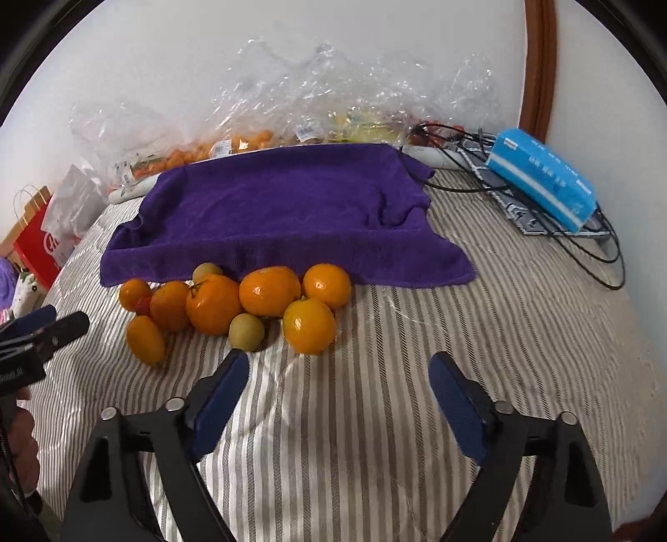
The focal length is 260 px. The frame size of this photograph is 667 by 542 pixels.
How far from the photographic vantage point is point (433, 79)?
1.014 ft

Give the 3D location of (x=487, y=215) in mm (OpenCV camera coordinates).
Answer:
(176, -80, 258)

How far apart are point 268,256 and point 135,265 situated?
0.155 metres

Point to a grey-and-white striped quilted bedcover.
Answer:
(375,417)

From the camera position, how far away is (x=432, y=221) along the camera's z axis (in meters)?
0.249

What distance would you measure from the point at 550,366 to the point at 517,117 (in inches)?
22.97

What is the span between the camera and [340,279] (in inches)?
6.83

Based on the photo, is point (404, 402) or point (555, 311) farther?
point (555, 311)

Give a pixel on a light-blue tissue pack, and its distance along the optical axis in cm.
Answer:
(542, 184), 22.4 cm

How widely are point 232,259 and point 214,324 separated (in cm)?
6.0

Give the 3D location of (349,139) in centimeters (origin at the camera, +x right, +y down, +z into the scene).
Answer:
(1.6, -20.7, 32.7)

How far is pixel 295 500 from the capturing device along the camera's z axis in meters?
0.103

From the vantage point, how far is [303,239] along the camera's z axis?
0.602 feet

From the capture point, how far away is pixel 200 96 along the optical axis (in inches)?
13.18

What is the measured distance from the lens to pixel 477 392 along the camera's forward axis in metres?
0.073

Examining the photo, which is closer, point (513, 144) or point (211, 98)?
point (513, 144)

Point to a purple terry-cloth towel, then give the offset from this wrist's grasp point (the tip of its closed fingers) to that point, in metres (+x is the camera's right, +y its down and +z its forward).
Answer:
(284, 209), offset (-0.060, -0.118, 0.139)

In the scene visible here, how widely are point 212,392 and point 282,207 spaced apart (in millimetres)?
231

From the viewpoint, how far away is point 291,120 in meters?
0.364

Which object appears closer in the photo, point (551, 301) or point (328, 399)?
point (328, 399)
